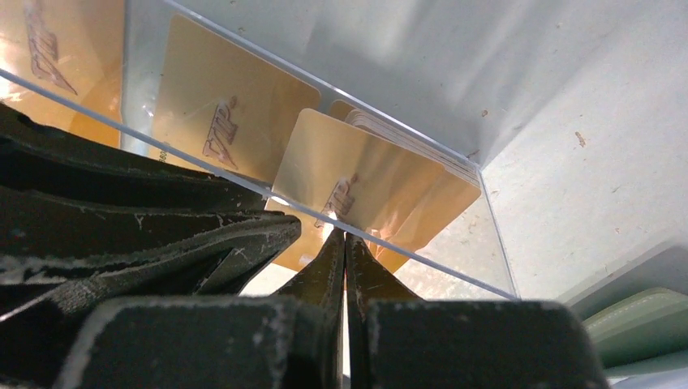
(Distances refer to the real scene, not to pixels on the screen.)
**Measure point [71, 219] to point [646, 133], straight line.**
16.8 centimetres

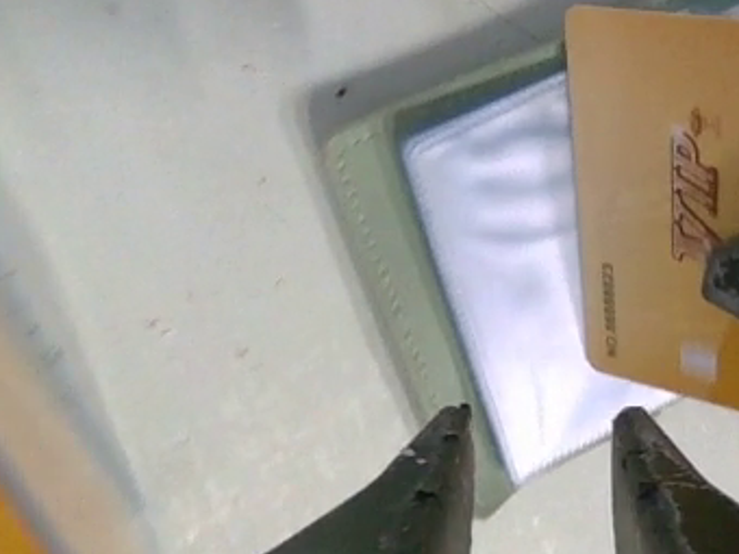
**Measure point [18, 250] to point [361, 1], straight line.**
7.3 centimetres

